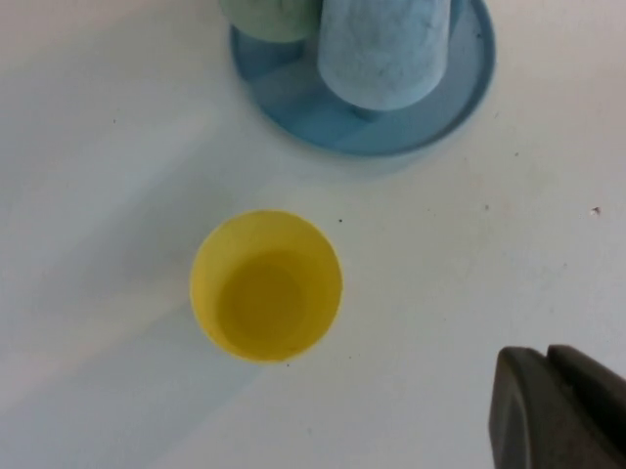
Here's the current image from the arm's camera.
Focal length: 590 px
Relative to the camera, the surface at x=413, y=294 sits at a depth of 40 cm.
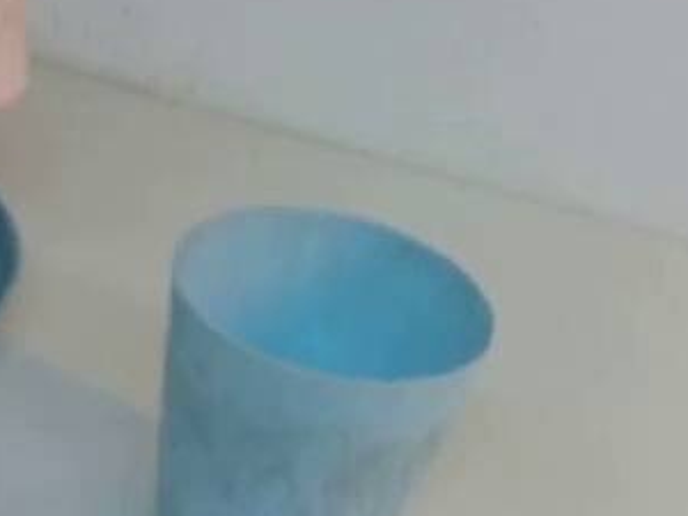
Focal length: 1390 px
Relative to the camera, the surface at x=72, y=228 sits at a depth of 51 cm.
